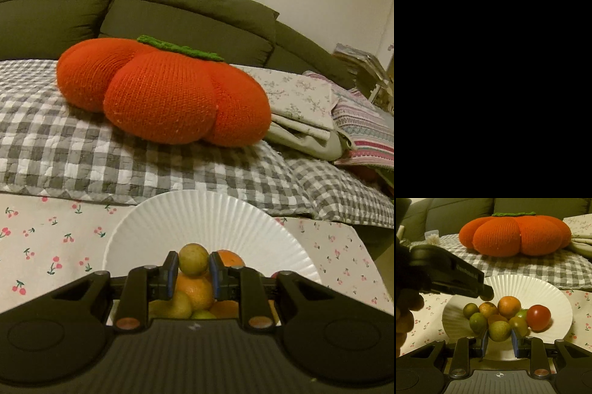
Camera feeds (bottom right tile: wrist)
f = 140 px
Across, is the red tomato at (539,317) bigger than 20 mm?
yes
In this image, which is closer: the orange pumpkin cushion at (515,236) or the white plate at (547,287)?
the white plate
